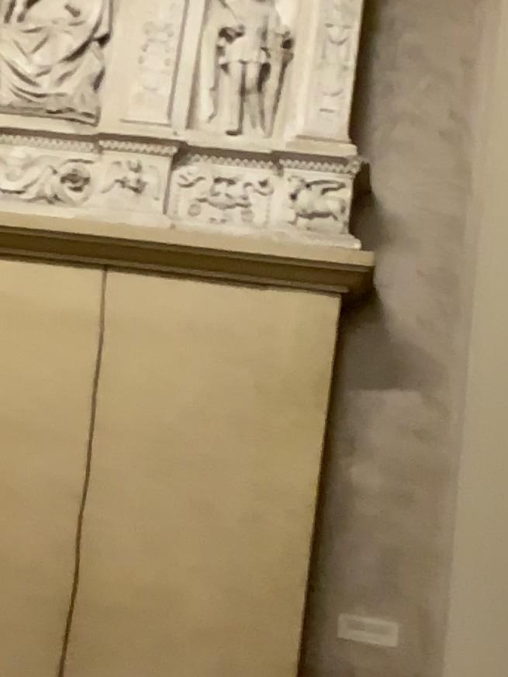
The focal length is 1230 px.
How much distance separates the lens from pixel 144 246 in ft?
12.1

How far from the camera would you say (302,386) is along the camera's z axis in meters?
3.61

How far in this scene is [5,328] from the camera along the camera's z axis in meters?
3.71

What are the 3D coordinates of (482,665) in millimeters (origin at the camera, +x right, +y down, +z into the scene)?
(621, 891, 3495)

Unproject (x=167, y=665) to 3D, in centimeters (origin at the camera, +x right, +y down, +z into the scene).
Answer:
(-24, 91, 349)

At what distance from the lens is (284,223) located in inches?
147

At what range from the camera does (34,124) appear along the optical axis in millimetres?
3863

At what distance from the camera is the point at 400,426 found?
381 cm

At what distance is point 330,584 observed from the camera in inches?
148

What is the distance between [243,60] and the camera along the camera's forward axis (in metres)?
3.93

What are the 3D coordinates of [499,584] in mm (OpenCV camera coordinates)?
(680, 679, 3537)

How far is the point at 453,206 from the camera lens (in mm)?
3945
